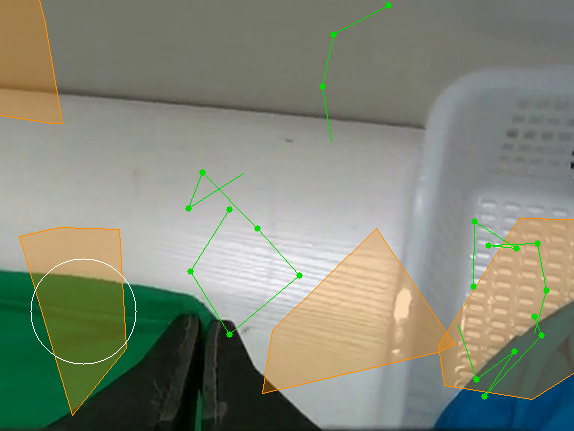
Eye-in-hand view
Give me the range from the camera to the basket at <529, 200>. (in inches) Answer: 17.7 in
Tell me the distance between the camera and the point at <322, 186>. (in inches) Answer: 18.8 in
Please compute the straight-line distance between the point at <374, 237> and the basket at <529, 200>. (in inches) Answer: 4.5 in
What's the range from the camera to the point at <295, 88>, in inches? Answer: 17.6 in
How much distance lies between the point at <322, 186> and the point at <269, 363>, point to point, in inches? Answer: 5.7 in
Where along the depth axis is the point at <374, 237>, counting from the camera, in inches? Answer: 18.0 in
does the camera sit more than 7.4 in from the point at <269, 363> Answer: Yes
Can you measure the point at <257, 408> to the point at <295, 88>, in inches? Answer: 15.0 in
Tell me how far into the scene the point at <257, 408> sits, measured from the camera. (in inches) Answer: 3.4 in
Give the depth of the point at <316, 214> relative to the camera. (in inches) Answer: 18.5 in
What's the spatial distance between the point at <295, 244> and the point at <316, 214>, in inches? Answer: 1.1 in
